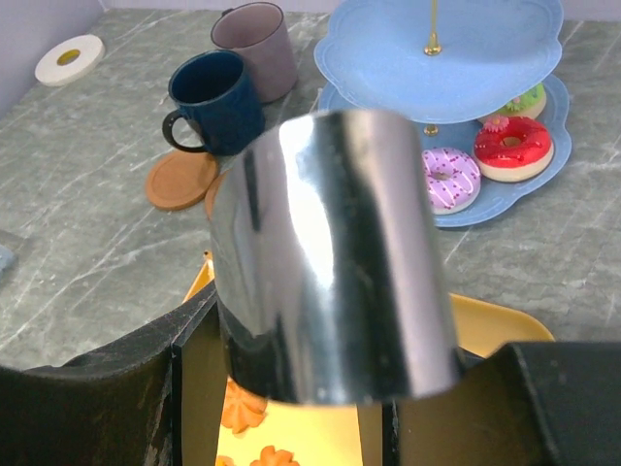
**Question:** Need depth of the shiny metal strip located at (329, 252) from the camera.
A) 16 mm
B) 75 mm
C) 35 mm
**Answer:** B

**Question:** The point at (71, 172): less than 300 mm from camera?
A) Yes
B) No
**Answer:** B

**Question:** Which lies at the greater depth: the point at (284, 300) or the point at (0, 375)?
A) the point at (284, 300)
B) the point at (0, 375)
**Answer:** A

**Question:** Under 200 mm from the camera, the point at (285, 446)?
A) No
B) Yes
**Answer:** A

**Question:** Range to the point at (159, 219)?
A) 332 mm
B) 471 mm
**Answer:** B

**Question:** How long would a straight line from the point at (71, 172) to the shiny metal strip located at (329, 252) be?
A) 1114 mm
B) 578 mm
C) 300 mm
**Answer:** B

